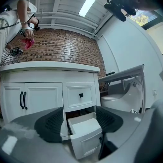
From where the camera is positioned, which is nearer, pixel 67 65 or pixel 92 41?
pixel 67 65

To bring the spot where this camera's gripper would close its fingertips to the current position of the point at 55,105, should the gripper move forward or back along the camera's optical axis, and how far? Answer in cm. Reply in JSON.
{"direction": "forward", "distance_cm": 17.0}

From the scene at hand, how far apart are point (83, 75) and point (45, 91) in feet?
1.031

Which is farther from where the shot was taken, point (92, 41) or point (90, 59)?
point (92, 41)

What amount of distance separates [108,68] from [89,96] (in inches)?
45.00

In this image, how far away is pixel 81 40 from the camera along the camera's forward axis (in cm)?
115.9

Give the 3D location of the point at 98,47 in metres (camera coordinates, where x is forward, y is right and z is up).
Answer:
(1.399, 0.591, 1.161)

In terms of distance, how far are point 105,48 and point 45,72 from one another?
5.292ft

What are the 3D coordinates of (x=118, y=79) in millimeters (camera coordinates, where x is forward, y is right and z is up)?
(758, 671, 33)

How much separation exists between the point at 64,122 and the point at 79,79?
0.350 meters

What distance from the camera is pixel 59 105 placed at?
0.288 m

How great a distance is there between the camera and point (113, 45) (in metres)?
0.985

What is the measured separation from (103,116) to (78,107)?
12.30 inches

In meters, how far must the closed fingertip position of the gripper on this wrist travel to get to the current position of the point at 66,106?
0.253

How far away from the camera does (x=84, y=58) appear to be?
41.07 inches

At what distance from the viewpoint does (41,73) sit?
277 mm

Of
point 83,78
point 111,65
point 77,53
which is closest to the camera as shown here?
point 83,78

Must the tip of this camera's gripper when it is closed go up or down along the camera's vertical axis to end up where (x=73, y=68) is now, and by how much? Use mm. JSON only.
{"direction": "up", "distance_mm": 154}

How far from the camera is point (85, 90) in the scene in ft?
1.289

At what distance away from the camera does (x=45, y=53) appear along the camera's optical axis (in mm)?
716

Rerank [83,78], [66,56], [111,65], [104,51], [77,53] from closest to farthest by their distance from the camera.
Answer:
[83,78] < [66,56] < [77,53] < [111,65] < [104,51]

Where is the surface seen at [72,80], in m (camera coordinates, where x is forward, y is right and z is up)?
(0.366, -0.067, 0.011)

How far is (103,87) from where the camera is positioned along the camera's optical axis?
0.894 m

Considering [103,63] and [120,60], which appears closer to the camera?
[120,60]

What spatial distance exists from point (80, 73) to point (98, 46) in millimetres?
1589

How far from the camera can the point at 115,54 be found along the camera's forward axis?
0.985 metres

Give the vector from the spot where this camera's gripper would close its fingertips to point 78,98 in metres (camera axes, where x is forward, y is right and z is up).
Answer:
(0.248, -0.023, -0.080)
